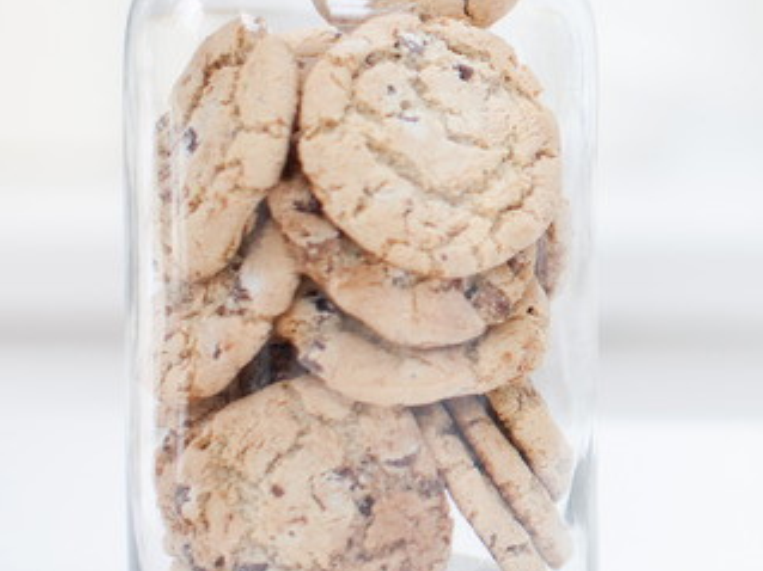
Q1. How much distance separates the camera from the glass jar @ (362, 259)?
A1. 84 centimetres.

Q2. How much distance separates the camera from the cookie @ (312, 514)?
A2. 84 centimetres.

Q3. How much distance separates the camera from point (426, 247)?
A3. 83 centimetres.

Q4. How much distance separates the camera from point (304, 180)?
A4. 84 centimetres.

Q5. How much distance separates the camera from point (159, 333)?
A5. 87 centimetres.

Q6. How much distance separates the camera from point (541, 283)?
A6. 88 centimetres.

